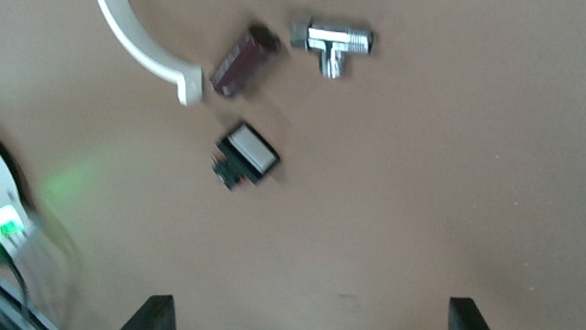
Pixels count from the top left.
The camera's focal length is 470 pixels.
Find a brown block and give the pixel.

244,59

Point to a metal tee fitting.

334,42

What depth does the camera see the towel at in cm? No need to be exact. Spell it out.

not in frame

